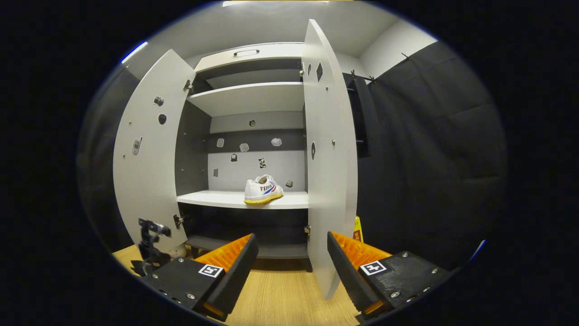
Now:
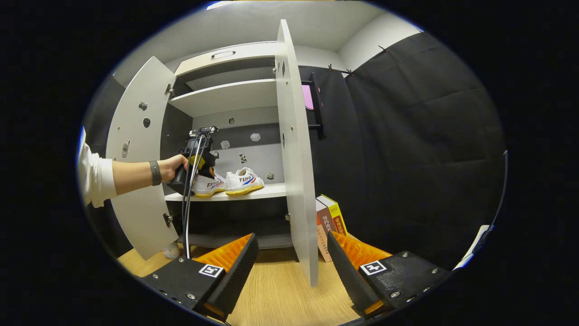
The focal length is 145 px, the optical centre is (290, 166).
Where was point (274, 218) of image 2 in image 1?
[291, 228]
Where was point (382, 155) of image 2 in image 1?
[402, 168]
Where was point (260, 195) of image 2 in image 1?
[281, 205]
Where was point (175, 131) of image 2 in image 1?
[193, 129]
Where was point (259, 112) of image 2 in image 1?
[282, 116]
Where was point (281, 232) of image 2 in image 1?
[297, 243]
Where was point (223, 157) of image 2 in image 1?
[241, 160]
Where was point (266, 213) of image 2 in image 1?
[284, 224]
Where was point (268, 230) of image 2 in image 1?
[284, 240]
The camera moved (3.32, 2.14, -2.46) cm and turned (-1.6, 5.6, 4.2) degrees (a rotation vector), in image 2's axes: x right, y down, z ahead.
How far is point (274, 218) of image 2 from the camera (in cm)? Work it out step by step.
Same point in image 1: (291, 228)
Lens distortion: too large to triangulate
Depth ≈ 64.9 cm
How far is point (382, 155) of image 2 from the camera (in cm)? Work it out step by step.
Same point in image 1: (402, 168)
Lens distortion: too large to triangulate
Depth ≈ 84.0 cm
